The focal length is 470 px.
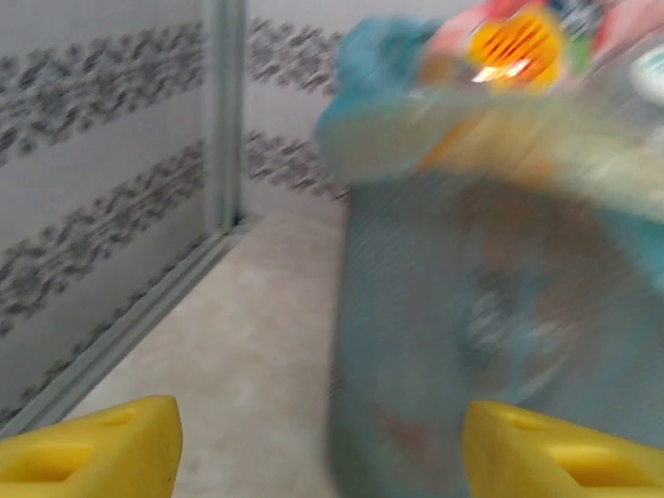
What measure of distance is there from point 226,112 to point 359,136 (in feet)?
1.39

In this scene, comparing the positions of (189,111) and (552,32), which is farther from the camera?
(189,111)

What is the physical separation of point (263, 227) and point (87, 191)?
239 mm

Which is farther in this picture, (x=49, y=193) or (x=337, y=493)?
(x=49, y=193)

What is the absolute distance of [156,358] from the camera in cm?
40.6

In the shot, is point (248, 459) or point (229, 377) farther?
point (229, 377)

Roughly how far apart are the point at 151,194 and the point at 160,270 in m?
0.10

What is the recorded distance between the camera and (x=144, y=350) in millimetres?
413

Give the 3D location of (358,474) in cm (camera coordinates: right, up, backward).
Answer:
(1.6, -14.1, -29.0)

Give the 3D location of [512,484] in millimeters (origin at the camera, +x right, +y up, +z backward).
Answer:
(28, -37, -73)

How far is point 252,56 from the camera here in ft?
1.80

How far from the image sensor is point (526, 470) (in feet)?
0.22

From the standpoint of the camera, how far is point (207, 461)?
333 millimetres

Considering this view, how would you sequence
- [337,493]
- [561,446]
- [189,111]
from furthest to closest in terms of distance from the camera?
[189,111] > [337,493] > [561,446]

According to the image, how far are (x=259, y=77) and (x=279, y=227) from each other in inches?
7.34

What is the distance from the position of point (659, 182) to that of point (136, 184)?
44.6 centimetres

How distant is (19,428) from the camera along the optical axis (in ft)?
1.23

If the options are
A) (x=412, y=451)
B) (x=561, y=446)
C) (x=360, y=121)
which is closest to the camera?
(x=561, y=446)

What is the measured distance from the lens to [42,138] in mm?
345

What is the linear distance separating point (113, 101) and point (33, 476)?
40.4 centimetres

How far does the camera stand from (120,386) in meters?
0.38

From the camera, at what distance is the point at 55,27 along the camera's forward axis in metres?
0.33

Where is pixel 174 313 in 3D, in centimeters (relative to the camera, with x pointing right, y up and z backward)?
(-15.6, -6.3, -45.6)
